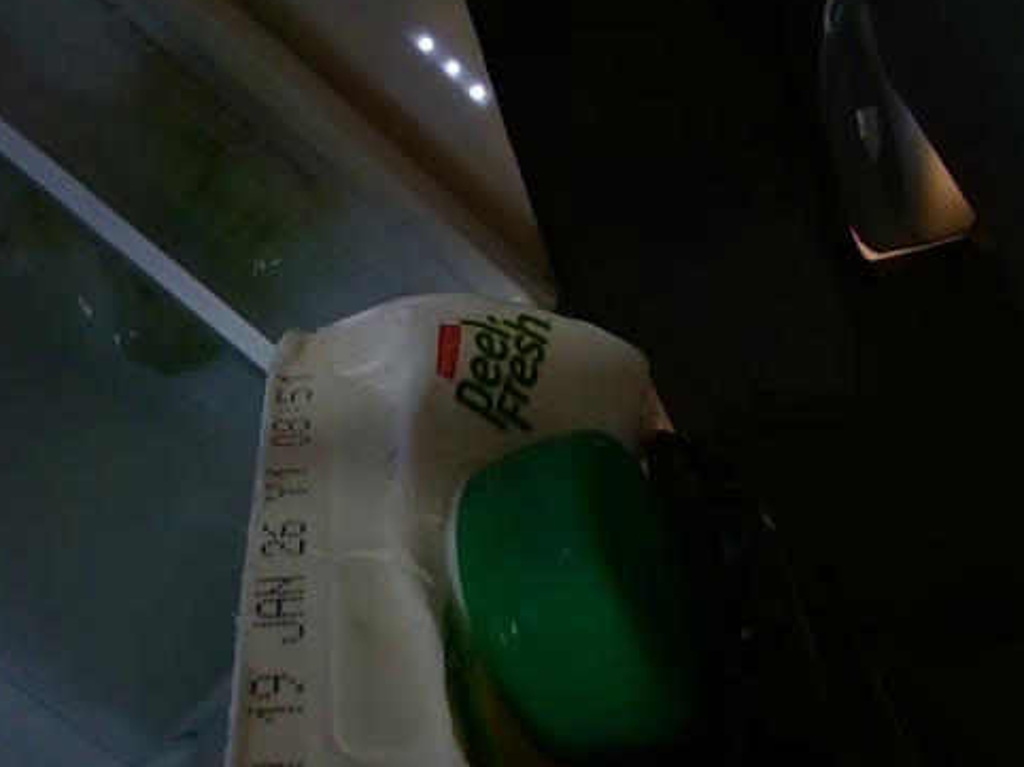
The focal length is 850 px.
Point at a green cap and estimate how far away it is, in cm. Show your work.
Location: (568, 564)
Opposite edges: (533, 445), (614, 749)
Apparent size = sqrt((614 - 533)^2 + (749 - 445)^2) = 315 px
True size: about 2.7 cm
Depth = focal length * true size / apparent size = 850 * 2.7 / 315 = 7.3 cm
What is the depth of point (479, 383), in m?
0.089
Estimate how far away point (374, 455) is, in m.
0.086
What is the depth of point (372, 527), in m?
0.079
